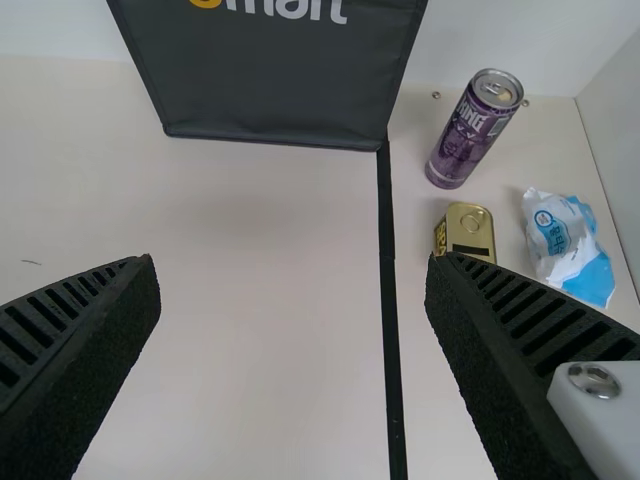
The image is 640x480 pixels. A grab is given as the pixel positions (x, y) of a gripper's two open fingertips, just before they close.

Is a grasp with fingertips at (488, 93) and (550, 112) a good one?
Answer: No

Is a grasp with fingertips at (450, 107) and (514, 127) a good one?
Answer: Yes

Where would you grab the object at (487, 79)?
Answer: [[452, 92], [517, 126]]

